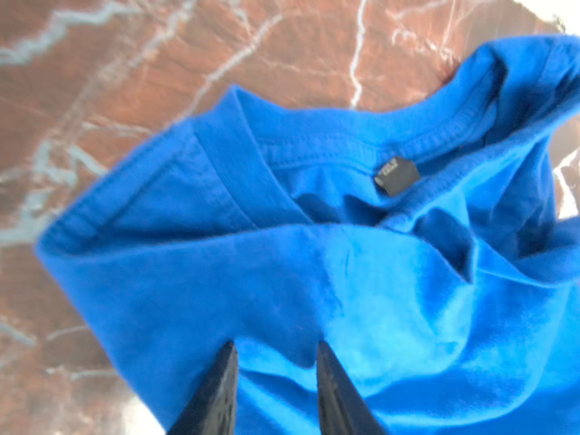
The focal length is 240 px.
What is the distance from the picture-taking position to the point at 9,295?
0.221 ft

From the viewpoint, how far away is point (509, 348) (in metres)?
0.122

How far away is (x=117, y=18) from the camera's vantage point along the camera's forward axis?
71 millimetres

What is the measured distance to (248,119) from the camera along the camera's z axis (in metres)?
0.086

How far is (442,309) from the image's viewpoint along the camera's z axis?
0.361 ft

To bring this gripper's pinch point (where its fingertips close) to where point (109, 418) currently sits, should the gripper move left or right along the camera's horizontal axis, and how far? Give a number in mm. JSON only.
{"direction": "left", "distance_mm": 57}

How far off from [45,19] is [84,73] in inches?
0.59

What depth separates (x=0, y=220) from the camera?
65 mm

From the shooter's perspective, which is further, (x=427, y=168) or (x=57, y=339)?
(x=427, y=168)

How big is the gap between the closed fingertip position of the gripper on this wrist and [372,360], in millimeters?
45

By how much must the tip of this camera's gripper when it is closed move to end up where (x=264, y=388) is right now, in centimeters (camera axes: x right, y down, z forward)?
(-0.3, 1.1, 0.0)

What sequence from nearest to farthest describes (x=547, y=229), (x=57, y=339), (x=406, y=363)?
1. (x=57, y=339)
2. (x=406, y=363)
3. (x=547, y=229)

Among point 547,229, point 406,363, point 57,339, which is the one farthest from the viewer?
point 547,229

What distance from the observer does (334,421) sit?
0.067 metres

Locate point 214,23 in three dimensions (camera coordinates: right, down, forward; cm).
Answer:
(-2.6, -6.3, 8.2)

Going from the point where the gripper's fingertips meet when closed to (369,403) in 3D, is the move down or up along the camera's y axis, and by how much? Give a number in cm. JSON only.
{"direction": "down", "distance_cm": 2.9}

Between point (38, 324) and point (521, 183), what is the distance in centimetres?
21.4

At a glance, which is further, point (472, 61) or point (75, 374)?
point (472, 61)

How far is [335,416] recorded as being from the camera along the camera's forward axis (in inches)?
2.57

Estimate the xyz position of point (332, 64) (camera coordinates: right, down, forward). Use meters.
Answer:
(0.017, -0.059, 0.102)

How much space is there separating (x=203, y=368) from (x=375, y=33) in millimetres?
143

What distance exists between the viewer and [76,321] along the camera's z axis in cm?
7.5

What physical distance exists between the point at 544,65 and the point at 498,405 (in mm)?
148

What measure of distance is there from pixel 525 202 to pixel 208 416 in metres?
0.171

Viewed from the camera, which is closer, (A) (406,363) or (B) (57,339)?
(B) (57,339)

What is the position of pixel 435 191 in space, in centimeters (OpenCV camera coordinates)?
(6.0, -1.0, 10.5)

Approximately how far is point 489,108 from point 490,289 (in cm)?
8.4
